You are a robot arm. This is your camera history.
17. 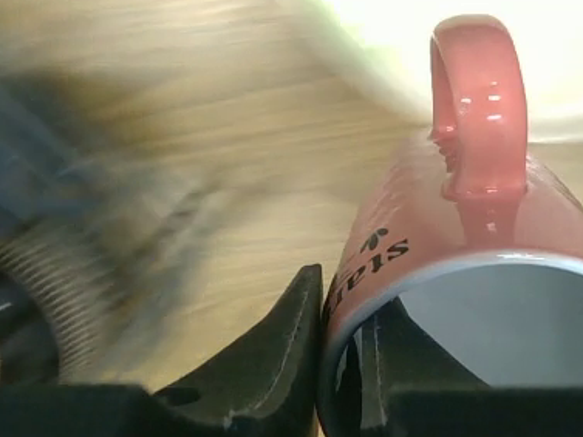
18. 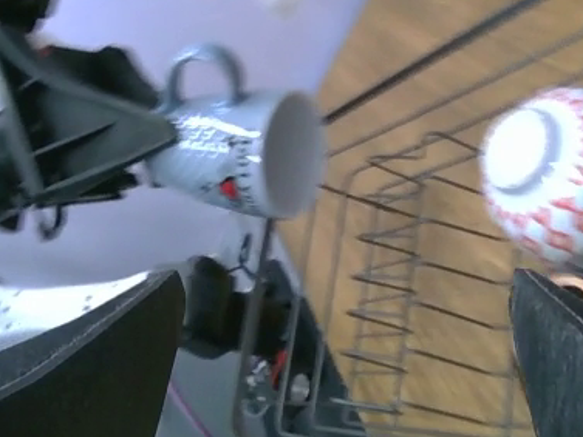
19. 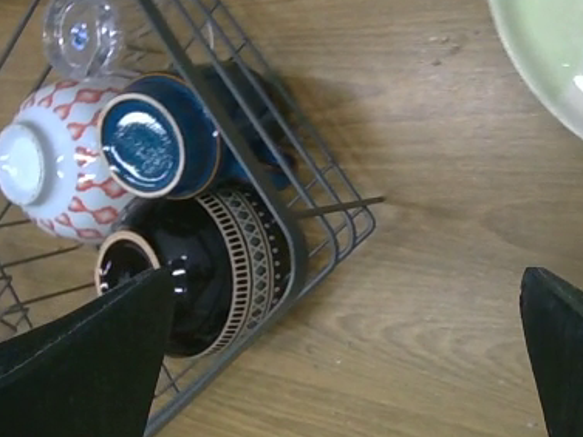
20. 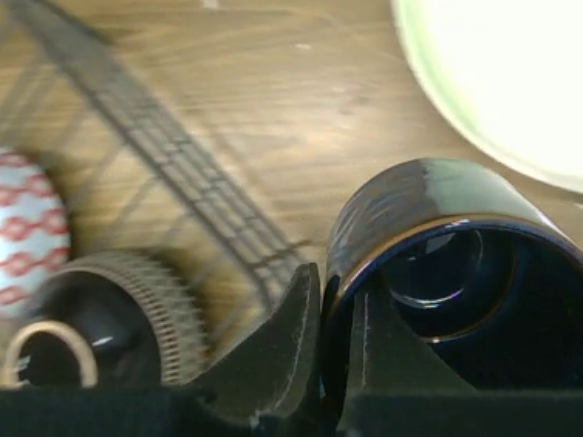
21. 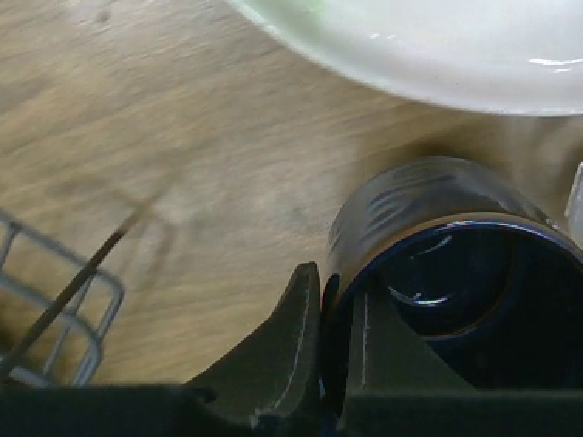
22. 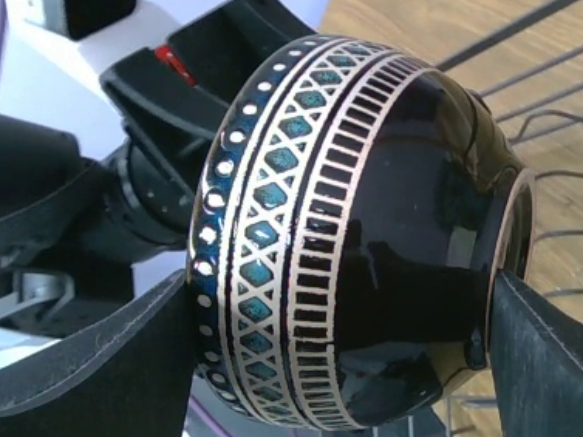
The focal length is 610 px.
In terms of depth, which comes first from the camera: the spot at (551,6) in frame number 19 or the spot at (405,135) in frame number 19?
The spot at (551,6) in frame number 19
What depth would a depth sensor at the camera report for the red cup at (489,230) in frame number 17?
9.7 centimeters
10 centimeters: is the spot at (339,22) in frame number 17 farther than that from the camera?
Yep
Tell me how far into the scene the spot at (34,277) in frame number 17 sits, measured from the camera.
29.6 centimeters
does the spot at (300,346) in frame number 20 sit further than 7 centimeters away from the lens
Yep
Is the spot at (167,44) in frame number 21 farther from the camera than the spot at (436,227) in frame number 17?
Yep
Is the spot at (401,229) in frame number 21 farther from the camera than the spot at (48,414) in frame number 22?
Yep
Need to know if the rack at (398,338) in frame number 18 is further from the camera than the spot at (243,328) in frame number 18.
Nope
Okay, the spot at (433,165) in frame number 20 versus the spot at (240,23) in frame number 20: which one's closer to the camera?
The spot at (433,165) in frame number 20
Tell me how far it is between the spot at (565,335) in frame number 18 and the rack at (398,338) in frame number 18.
41.3 centimeters
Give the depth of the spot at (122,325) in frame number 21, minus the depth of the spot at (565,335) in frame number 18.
15.4 centimeters
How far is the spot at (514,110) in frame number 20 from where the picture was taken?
26.2 centimeters
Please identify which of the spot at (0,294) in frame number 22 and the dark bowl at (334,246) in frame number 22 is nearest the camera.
The dark bowl at (334,246) in frame number 22
